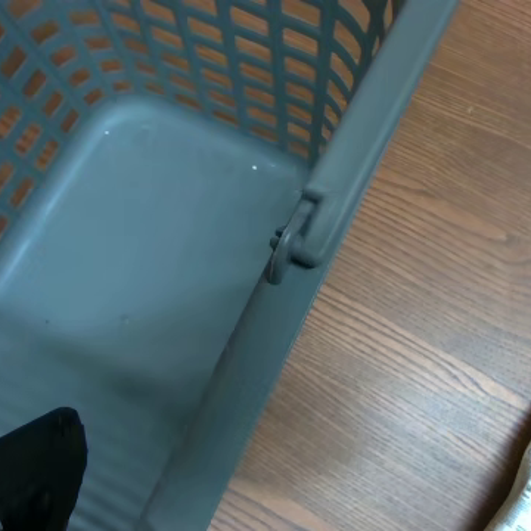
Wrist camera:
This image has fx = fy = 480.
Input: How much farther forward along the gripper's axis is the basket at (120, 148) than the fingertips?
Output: 35.0 cm in the pointing direction.
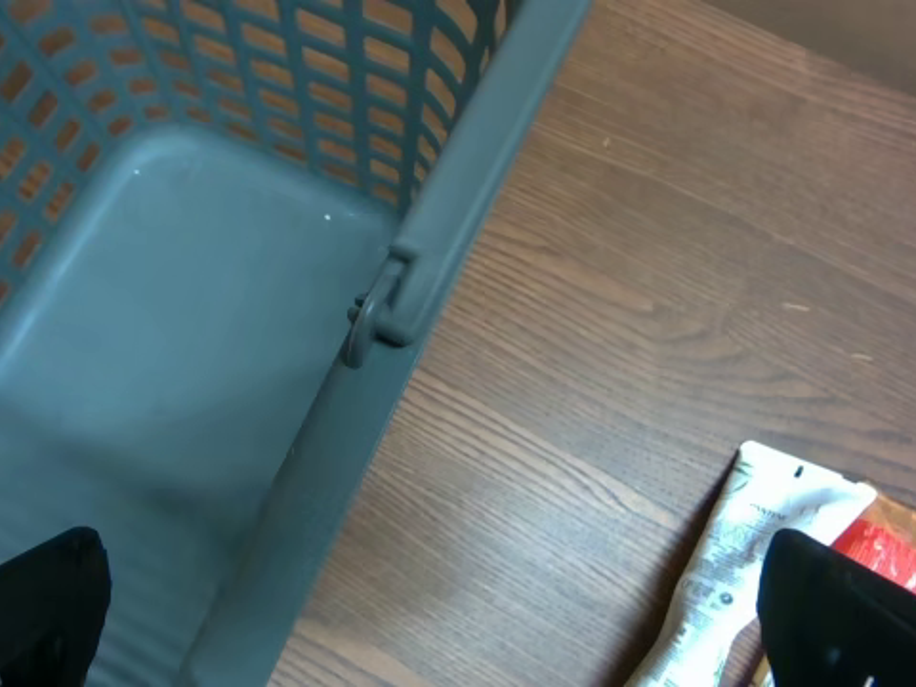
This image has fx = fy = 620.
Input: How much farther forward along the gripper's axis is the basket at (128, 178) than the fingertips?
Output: 35.5 cm in the pointing direction.
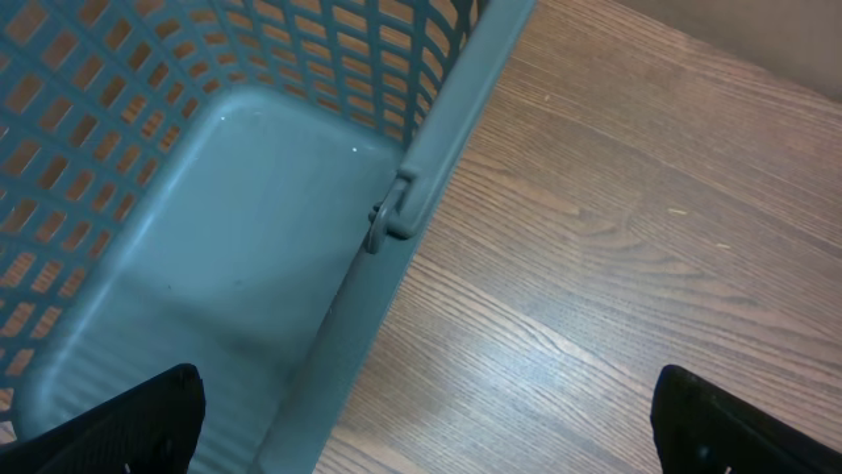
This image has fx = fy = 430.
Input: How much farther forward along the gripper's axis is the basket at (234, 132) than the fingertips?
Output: 35.0 cm in the pointing direction.
